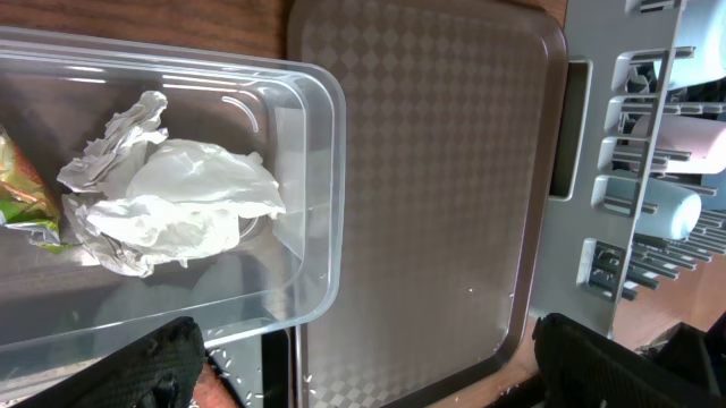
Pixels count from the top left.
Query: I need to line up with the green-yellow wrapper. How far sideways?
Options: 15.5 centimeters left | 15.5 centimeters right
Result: 15.5 centimeters left
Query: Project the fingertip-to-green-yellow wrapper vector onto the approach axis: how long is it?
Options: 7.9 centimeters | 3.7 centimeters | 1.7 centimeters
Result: 7.9 centimeters
